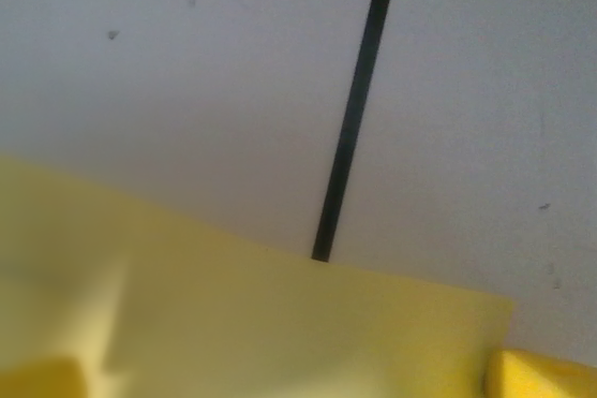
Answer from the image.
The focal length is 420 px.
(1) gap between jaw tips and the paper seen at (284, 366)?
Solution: 0.3 centimeters.
